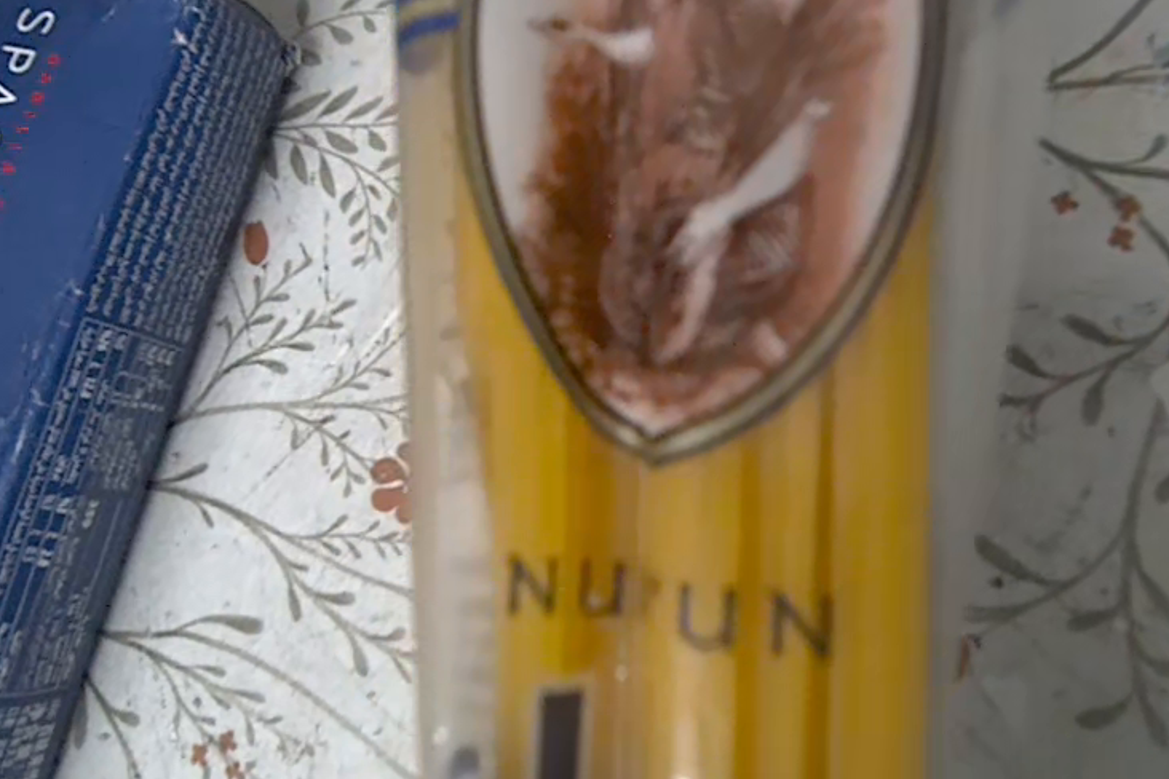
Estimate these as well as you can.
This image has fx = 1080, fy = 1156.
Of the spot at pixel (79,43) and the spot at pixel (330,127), the spot at pixel (79,43) is higher.
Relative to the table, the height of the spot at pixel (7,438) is 0.032 metres.
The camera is 0.182 metres above the table.
